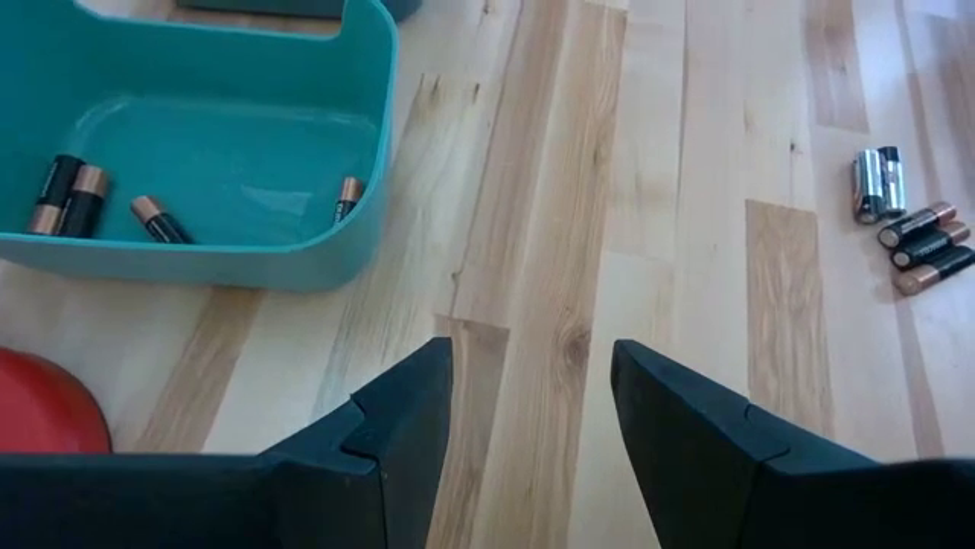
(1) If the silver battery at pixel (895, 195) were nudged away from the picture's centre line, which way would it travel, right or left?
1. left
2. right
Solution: 2
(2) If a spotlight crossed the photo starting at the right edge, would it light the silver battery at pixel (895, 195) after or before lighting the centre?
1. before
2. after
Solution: 1
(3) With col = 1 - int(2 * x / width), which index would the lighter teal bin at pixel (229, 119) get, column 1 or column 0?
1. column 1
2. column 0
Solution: 1
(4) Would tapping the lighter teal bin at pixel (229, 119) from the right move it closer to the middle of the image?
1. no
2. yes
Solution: 1
